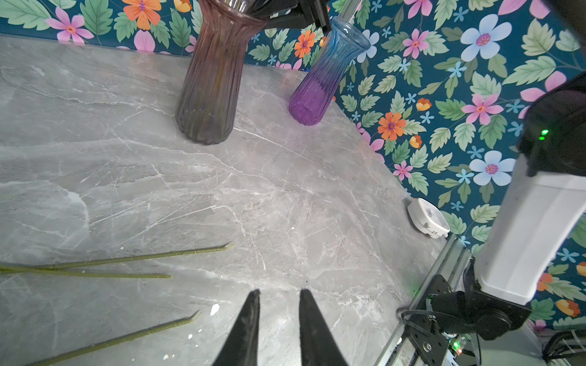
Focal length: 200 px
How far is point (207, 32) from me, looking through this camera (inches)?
11.0 inches
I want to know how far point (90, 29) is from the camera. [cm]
40.6 centimeters
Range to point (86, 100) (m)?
0.343 meters
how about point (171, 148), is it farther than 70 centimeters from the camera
no
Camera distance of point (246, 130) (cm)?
47.7 centimeters
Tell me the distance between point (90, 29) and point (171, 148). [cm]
29.7 centimeters
